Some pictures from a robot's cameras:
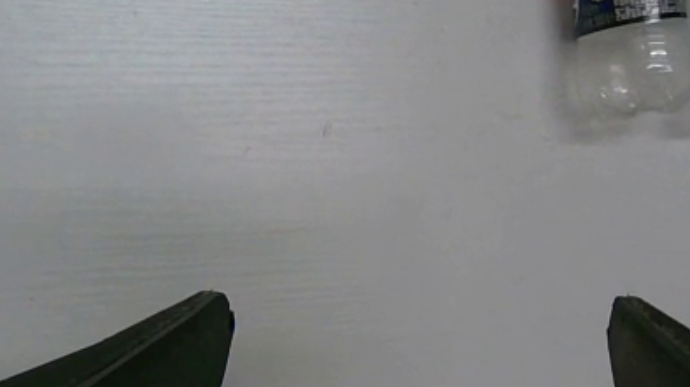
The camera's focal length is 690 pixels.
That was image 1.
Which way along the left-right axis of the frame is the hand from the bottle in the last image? left
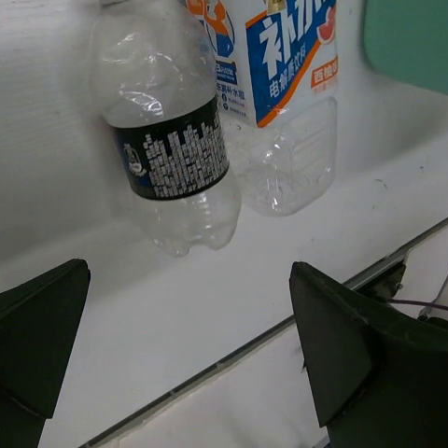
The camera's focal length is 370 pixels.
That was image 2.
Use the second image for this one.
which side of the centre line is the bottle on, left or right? left
